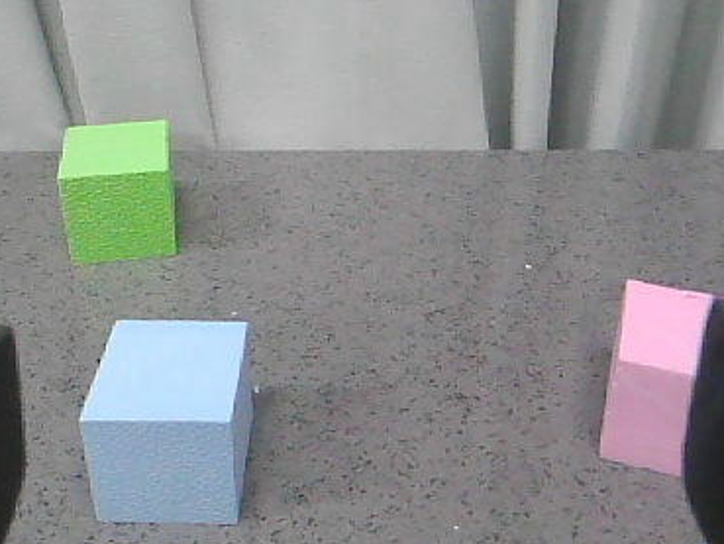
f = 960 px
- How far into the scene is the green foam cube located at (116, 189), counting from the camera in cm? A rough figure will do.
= 54
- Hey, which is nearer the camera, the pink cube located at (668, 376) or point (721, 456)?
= point (721, 456)
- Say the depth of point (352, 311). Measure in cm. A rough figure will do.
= 54
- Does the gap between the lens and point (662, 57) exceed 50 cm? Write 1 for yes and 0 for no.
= 1
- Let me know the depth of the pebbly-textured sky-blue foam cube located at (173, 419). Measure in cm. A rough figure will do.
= 39
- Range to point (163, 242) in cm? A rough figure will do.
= 57
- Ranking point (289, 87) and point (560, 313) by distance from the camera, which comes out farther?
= point (289, 87)
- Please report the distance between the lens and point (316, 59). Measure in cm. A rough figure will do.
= 65
